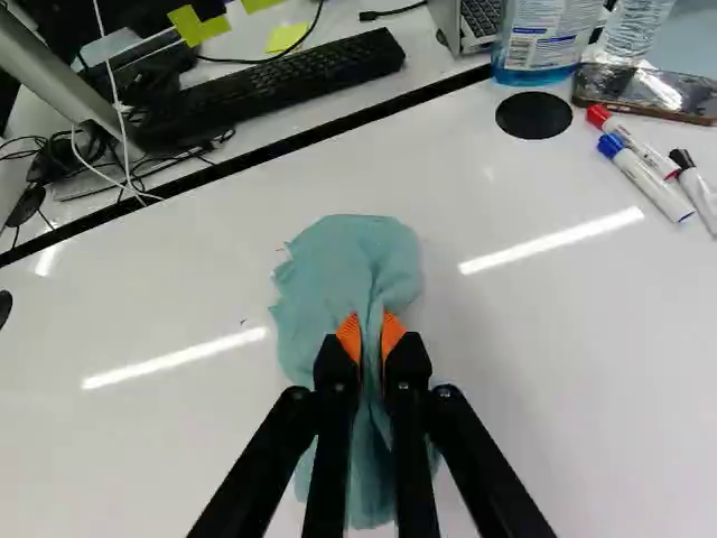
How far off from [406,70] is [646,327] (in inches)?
18.09

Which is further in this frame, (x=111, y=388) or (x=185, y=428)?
(x=111, y=388)

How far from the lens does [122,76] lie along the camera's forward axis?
1.872 feet

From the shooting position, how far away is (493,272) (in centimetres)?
26.8

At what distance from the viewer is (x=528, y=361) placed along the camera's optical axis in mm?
230

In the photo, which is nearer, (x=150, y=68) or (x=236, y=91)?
(x=236, y=91)

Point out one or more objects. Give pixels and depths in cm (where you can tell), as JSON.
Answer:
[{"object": "keyboard", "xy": [270, 91], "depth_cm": 41.0}, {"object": "blue-green towel", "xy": [345, 268]}, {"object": "phone", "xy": [644, 92], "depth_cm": 31.2}]

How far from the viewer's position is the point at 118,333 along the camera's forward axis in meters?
0.32

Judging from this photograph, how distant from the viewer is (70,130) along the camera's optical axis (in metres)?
0.49

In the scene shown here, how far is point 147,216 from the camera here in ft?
1.30

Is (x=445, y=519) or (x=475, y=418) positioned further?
(x=445, y=519)

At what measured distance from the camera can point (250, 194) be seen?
1.237 ft

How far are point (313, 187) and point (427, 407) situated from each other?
31.7 centimetres

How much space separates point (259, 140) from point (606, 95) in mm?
474

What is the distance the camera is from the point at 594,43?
0.37 meters

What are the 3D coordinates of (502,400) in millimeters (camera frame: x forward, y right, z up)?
(222, 111, -101)

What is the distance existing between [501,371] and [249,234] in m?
0.32

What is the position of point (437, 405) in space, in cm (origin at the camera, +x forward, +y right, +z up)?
(12.0, 3.1, -5.6)
